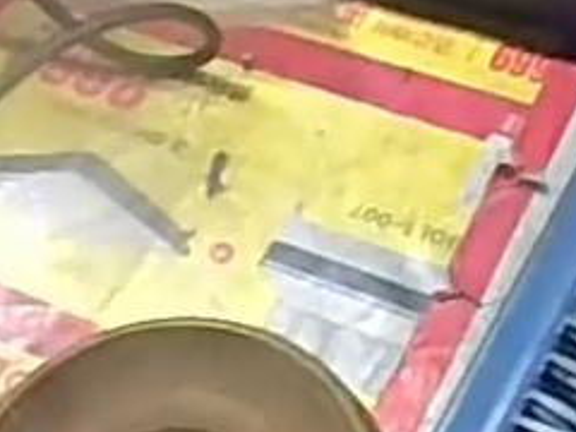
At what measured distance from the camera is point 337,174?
0.46 meters

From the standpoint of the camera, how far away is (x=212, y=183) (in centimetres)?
45.9

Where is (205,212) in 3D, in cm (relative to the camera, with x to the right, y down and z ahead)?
(-2.6, -0.1, 45.4)

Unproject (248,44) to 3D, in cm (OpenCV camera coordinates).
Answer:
(-1.4, -5.9, 49.4)

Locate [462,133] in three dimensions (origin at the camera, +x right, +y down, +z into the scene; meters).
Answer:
(0.056, -0.027, 0.456)

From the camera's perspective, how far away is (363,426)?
14.69 inches

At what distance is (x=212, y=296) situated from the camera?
437mm

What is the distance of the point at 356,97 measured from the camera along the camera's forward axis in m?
0.47

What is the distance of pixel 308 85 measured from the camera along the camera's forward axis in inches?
18.94

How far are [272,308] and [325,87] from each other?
8.7 centimetres

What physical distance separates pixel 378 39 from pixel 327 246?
3.38 inches

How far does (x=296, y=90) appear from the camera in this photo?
1.569 feet

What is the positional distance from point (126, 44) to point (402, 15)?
0.10m

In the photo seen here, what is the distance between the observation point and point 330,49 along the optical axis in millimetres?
488

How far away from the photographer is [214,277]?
1.446 feet
